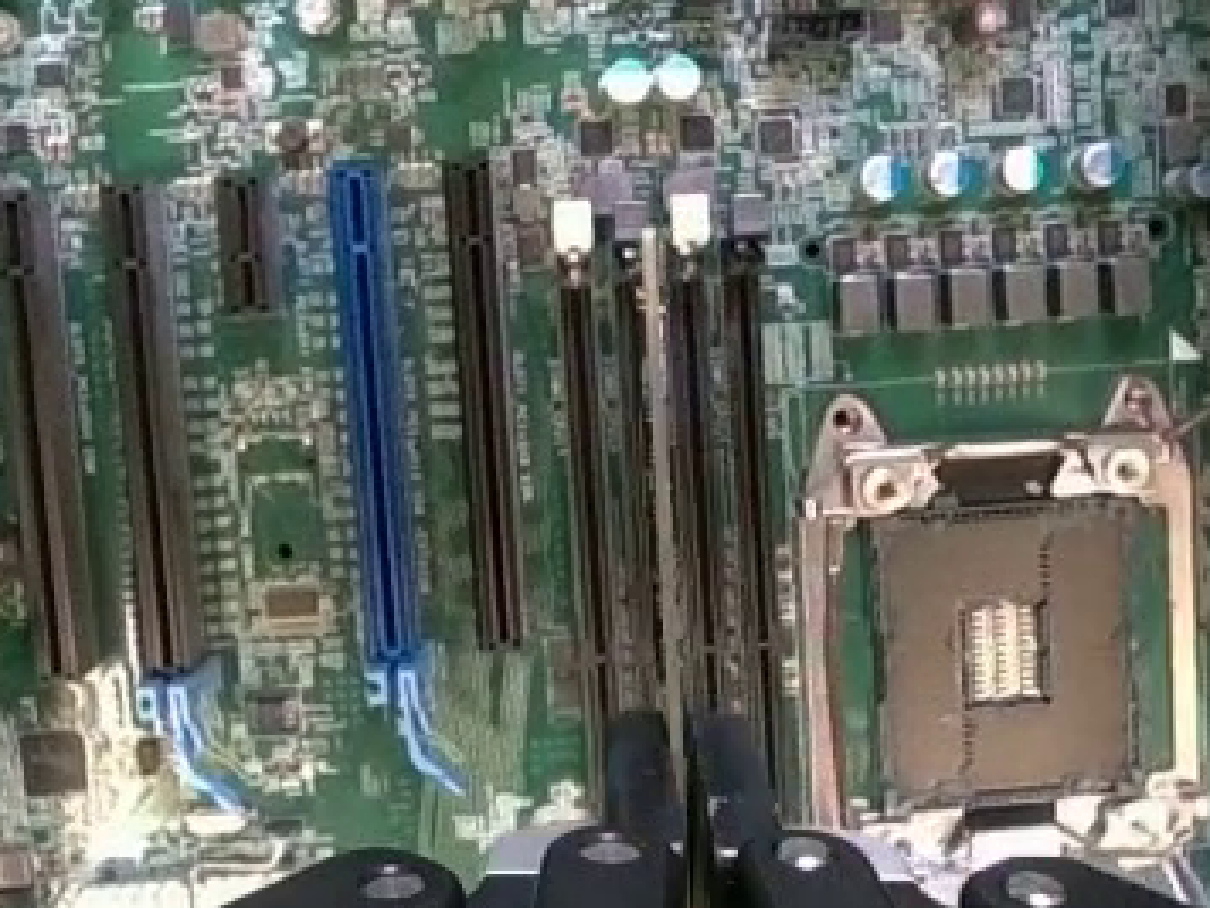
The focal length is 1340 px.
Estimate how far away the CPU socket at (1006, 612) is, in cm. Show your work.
Actual span ≈ 7.8 cm
Edges: (798, 622), (1196, 604)
Apparent span = √((1196 - 798)² + (622 - 604)²) = 398 px
Depth = focal length · actual span / apparent span = 1340 · 7.8 / 398 = 26.3 cm
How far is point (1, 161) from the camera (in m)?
0.247
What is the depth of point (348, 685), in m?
0.256
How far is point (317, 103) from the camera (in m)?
0.249
